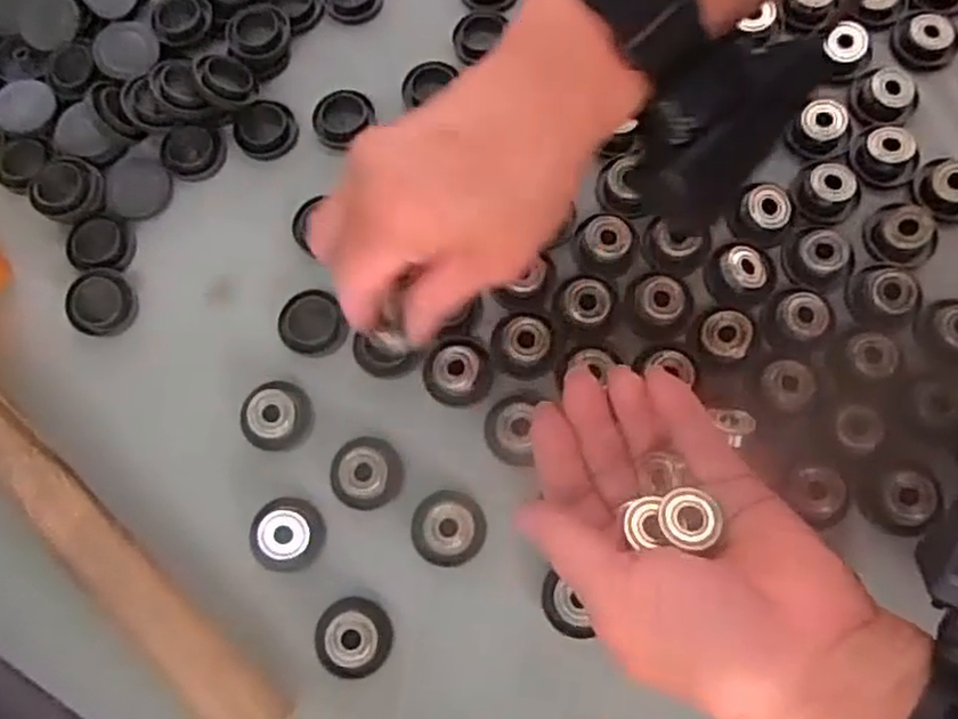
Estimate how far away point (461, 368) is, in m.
0.35
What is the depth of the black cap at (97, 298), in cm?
37.1
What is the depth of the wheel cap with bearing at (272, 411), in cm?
35.0
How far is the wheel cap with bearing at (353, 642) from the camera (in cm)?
32.0
